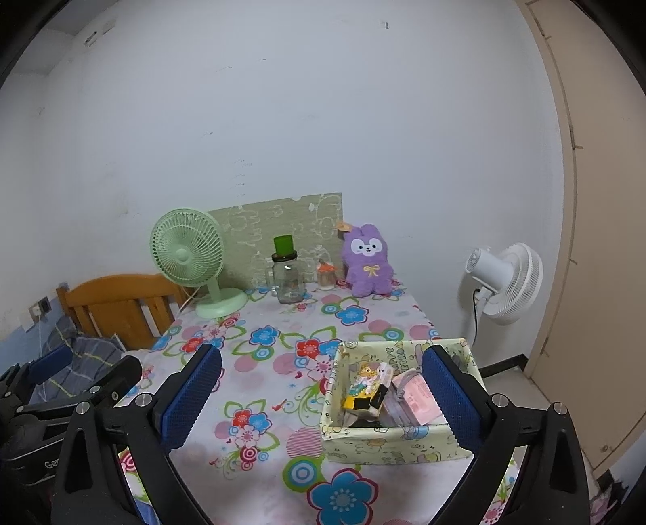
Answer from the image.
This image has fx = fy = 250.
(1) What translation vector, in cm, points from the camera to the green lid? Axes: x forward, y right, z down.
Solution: 65.3, -9.9, -9.0
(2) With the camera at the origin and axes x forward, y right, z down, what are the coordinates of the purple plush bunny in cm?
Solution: 69.4, 12.2, -6.9
